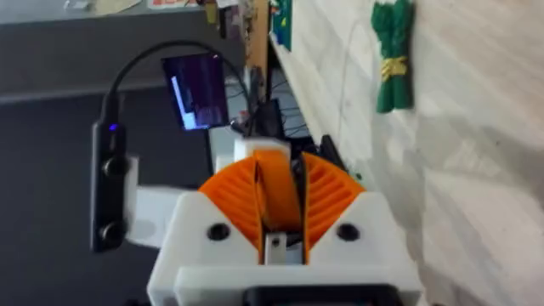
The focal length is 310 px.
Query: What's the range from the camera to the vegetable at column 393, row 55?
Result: 28.2 centimetres
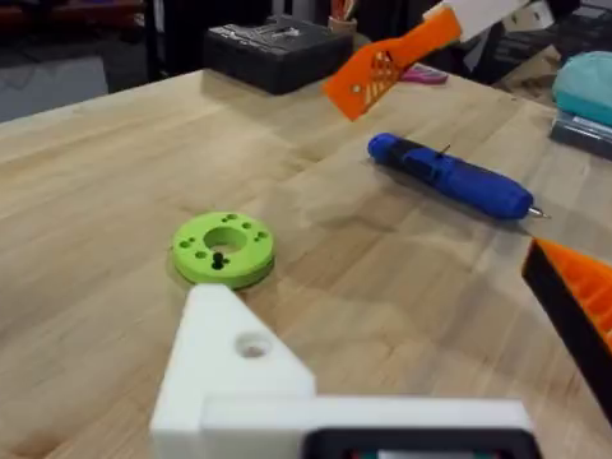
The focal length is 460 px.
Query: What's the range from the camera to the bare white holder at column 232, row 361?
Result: 10.6 centimetres
